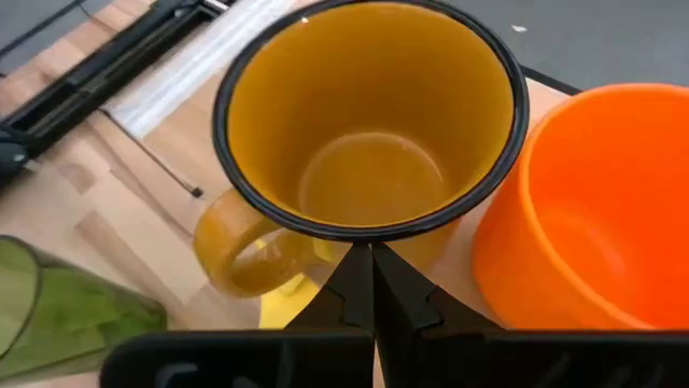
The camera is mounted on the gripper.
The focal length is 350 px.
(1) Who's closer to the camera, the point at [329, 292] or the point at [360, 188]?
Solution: the point at [329, 292]
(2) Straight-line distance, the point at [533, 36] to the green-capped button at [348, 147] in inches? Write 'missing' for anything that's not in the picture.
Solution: missing
